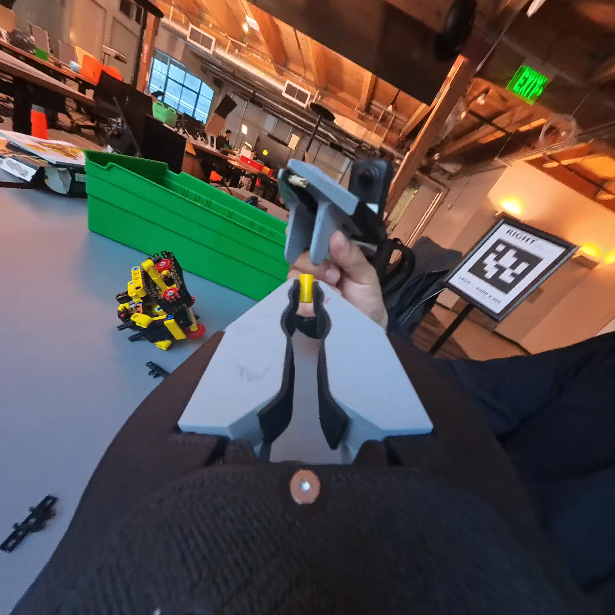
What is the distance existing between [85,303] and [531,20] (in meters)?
4.543

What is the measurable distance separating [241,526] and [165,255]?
0.259 m

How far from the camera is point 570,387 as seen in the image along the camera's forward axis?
0.306 m

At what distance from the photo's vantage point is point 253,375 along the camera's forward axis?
7.8 cm

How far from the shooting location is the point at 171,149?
288.8cm

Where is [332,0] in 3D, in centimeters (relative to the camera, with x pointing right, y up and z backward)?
(28.4, 343.2, -288.1)

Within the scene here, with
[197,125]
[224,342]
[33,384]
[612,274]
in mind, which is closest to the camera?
[224,342]

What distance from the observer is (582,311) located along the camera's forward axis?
4.210 meters

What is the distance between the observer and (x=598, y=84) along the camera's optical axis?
8.950 feet

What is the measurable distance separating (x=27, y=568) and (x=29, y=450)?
2.17 inches

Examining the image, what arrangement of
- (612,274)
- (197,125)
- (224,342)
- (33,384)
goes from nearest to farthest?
(224,342), (33,384), (197,125), (612,274)

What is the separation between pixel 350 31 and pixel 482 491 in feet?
14.244

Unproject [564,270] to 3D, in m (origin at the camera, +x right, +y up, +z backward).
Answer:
(4.696, 0.683, -4.719)

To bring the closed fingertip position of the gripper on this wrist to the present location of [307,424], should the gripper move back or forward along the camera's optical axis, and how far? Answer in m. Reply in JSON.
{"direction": "forward", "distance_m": 0.089}

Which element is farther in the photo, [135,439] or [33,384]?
[33,384]

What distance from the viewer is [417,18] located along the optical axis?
280.1 centimetres

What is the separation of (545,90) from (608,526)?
4.431 metres

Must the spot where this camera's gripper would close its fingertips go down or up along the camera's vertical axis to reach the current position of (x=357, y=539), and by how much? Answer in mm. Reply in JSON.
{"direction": "down", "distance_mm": 54}

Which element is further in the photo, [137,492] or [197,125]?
[197,125]

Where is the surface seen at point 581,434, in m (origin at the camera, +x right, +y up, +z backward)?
(0.283, -0.131, -0.267)

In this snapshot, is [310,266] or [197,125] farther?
[197,125]

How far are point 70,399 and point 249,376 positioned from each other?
0.171 meters

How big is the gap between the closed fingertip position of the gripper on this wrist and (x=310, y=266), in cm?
8.3

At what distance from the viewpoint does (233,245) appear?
36.3 cm

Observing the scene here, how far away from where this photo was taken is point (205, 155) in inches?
129.61

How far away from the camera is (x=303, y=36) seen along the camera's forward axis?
177.49 inches

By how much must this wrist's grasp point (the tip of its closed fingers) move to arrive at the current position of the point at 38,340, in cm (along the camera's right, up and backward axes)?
(-20.2, -4.0, -4.1)
